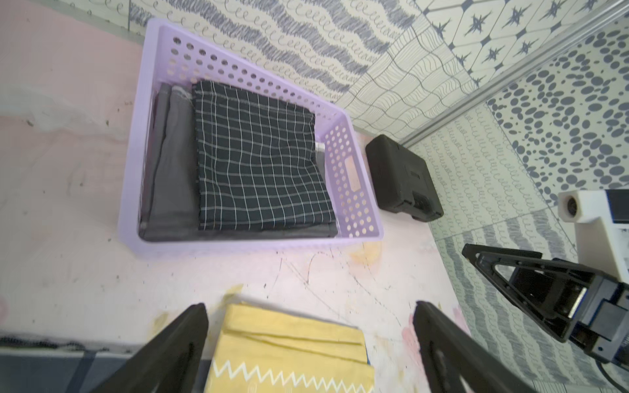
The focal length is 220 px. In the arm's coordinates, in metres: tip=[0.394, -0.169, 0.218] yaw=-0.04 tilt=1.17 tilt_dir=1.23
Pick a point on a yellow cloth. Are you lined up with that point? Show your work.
Yellow cloth: at (278, 352)
Spot straight below the gripper: (199, 339)
Error right in the image ≈ 0.084 m
Error up in the image ≈ -0.011 m
Image right, in the arm's axes = (cos(yaw), sin(yaw)) = (cos(-0.04), sin(-0.04)) = (0.999, -0.040)
Image up, in the arm's axes = (-sin(yaw), cos(yaw)) = (0.040, 0.999)
Move = error right * image right + error up * image up = 0.084 * (0.999, -0.040) + (-0.011) * (0.040, 0.999) = (0.083, -0.014) m
Goal = tip + move = (0.394, -0.169) + (0.083, -0.014) = (0.477, -0.183) m
Distance to move = sqrt(0.083^2 + (-0.014)^2) = 0.084 m
Lined up (within 0.02 m)? 0.084 >= 0.02, so no
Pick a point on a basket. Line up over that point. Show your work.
Basket: at (182, 59)
Spot straight below the gripper: (199, 339)
Error right in the image ≈ -0.116 m
Error up in the image ≈ 0.287 m
Image right, in the arm's axes = (cos(yaw), sin(yaw)) = (cos(-0.04), sin(-0.04)) = (0.999, -0.040)
Image up, in the arm's axes = (-sin(yaw), cos(yaw)) = (0.040, 0.999)
Move = error right * image right + error up * image up = -0.116 * (0.999, -0.040) + 0.287 * (0.040, 0.999) = (-0.104, 0.291) m
Goal = tip + move = (0.394, -0.169) + (-0.104, 0.291) = (0.290, 0.122) m
Distance to move = sqrt((-0.104)^2 + 0.291^2) = 0.309 m
Lined up to begin with (within 0.02 m)? 0.309 >= 0.02, so no
